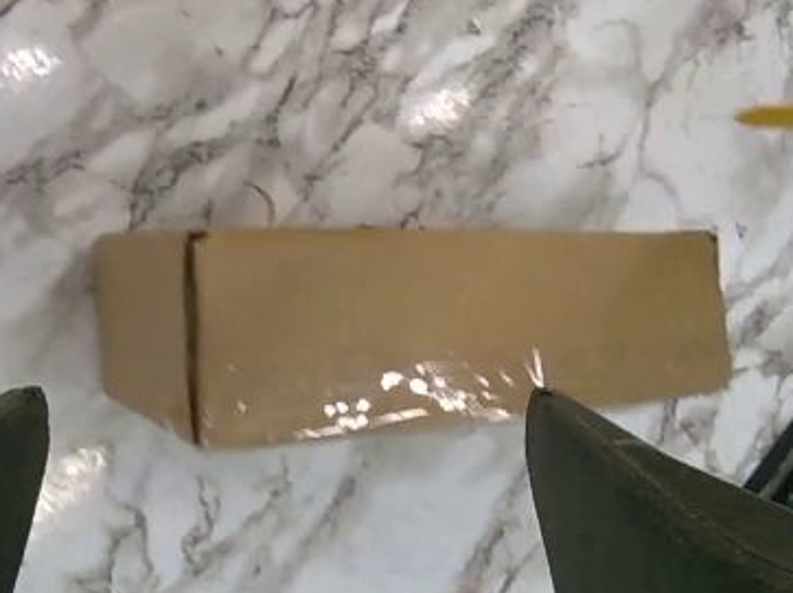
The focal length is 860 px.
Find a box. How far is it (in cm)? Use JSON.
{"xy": [242, 335], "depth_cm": 20.1}
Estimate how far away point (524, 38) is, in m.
0.350
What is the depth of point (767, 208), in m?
0.429
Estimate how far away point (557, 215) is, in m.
0.366
